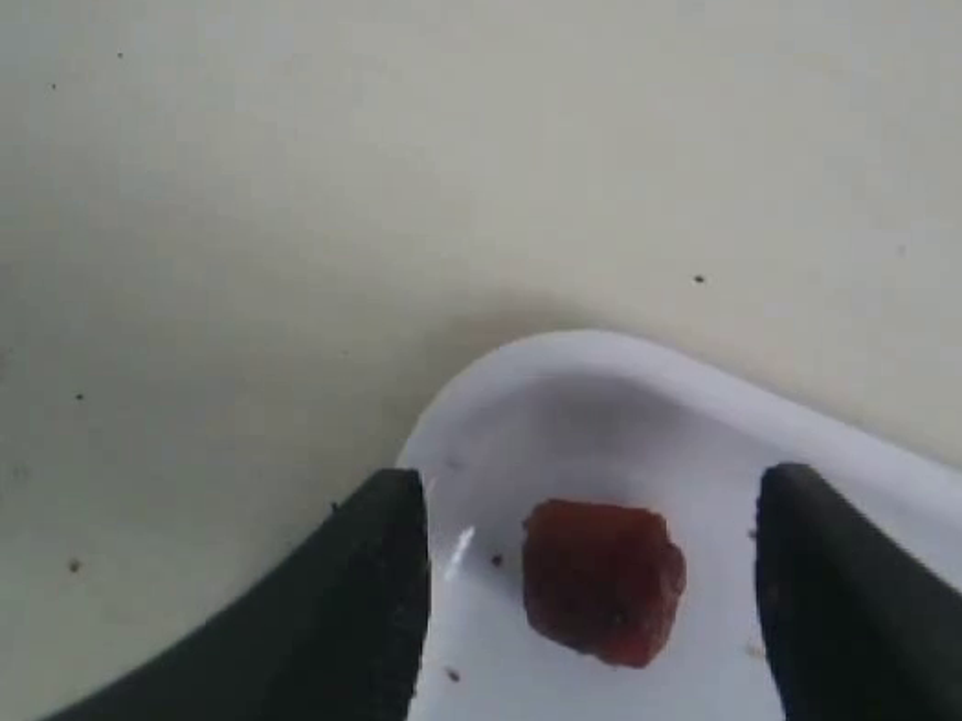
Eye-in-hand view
object width the loose date: 2.4 cm.
the tray distance to camera: 14.8 cm.
lens-to-loose date distance: 12.8 cm.
